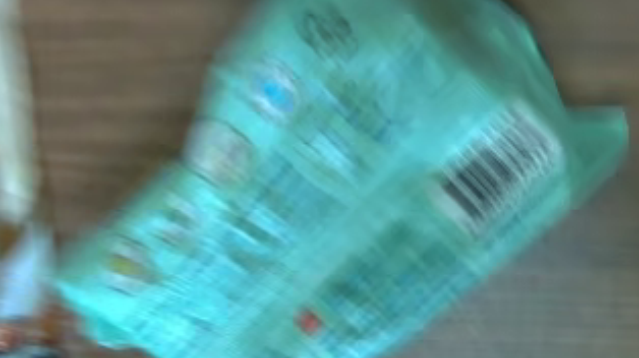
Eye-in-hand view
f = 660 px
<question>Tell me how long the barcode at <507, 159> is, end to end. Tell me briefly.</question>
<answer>The actual length of the barcode at <507, 159> is close to 0.9 inches.</answer>
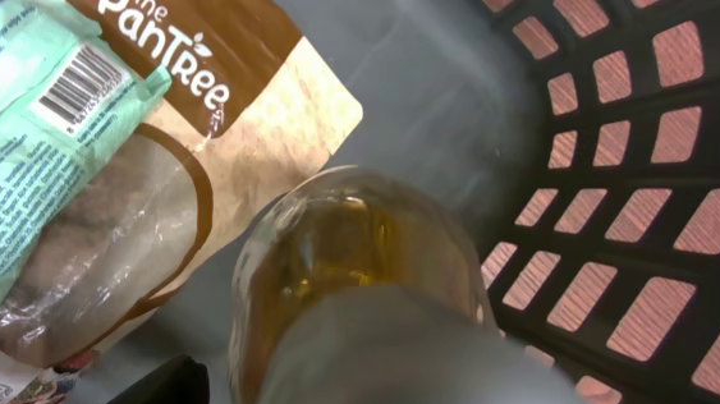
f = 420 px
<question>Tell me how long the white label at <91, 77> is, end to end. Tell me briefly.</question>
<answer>The actual length of the white label at <91, 77> is close to 1.1 inches.</answer>
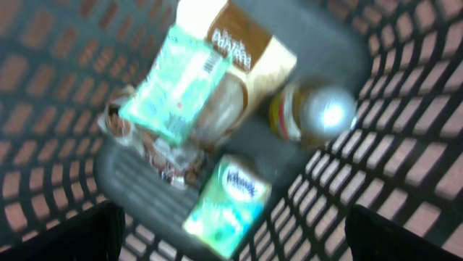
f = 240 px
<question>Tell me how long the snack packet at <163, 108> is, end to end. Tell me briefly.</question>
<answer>The actual length of the snack packet at <163, 108> is close to 4.5 inches.</answer>
